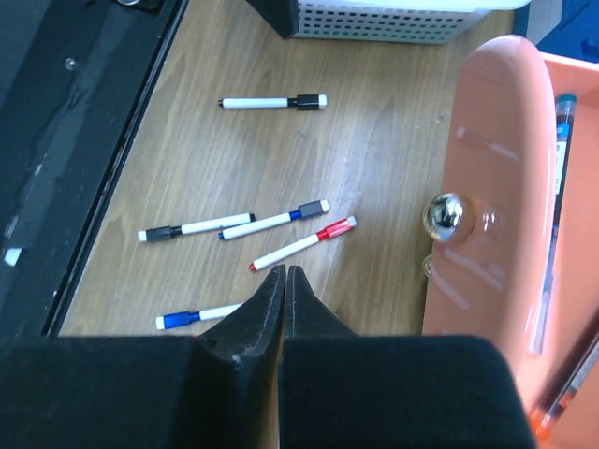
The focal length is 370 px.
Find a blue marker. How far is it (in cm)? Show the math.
Location: (316, 208)
Opposite edges: (220, 238), (327, 204)
Size in the image = √((327 − 220)² + (238 − 204)²) = 112 px
Actual size ≈ 11.0 cm
Depth = focal length × actual size ÷ size in the image = 370 × 11.0 ÷ 112 = 36.3 cm
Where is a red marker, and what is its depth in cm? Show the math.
Location: (348, 224)
Opposite edges: (250, 268), (355, 220)
Size in the image = √((355 − 250)² + (268 − 220)²) = 115 px
Actual size ≈ 11.2 cm
Depth = focal length × actual size ÷ size in the image = 370 × 11.2 ÷ 115 = 36.0 cm
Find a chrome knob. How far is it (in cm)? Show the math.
Location: (450, 214)
Opposite edges: (422, 217), (474, 217)
Size in the image = 474 − 422 = 52 px
Actual size ≈ 2.2 cm
Depth = focal length × actual size ÷ size in the image = 370 × 2.2 ÷ 52 = 15.7 cm
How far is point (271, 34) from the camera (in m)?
0.407
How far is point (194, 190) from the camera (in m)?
0.371
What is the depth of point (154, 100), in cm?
38.6
